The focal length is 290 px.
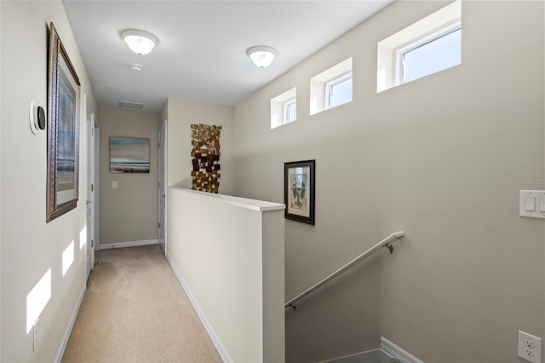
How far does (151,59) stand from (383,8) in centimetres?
217

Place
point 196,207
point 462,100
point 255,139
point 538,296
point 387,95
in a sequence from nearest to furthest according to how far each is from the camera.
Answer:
point 538,296 < point 462,100 < point 387,95 < point 196,207 < point 255,139

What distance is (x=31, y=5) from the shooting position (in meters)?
1.34

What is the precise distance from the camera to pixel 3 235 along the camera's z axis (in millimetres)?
1030

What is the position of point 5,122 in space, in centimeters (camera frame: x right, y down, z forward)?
(-97, -21, 104)

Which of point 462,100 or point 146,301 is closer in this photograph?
point 462,100

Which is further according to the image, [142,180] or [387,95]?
[142,180]

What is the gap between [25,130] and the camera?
1.25 metres

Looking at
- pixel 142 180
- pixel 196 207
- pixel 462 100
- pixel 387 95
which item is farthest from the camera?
pixel 142 180

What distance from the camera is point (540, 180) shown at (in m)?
1.31

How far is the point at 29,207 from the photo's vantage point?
1.31 m

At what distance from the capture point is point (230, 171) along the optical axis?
15.6ft

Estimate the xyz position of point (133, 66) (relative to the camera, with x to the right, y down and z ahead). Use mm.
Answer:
(-1469, -1209, 3039)

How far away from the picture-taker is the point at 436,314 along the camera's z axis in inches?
69.2

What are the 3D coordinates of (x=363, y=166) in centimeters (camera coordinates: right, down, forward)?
(71, -12, 226)

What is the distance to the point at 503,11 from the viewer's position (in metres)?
1.43

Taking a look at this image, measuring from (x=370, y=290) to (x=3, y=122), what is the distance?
2.32 m

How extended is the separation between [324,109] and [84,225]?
274 cm

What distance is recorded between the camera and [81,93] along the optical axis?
2.75m

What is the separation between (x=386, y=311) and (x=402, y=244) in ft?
1.74

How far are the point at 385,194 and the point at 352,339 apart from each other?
124 cm

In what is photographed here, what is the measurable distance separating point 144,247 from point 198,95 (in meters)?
2.77

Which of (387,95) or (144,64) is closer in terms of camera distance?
(387,95)
